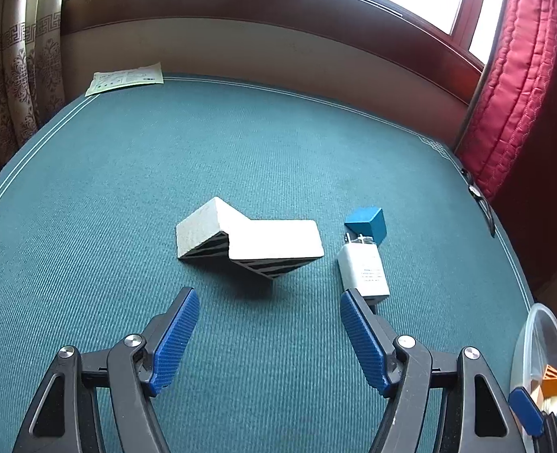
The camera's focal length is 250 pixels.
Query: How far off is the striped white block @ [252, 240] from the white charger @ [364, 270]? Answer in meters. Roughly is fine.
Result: 0.08 m.
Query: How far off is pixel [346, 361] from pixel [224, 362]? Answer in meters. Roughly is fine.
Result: 0.08 m.
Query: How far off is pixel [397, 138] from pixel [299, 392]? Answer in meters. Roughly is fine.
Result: 0.43 m.
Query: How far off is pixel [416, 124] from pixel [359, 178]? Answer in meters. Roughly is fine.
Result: 0.39 m.
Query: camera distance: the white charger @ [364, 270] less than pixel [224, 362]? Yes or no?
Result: No.
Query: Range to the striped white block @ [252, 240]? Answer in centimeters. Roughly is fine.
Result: 15 cm.
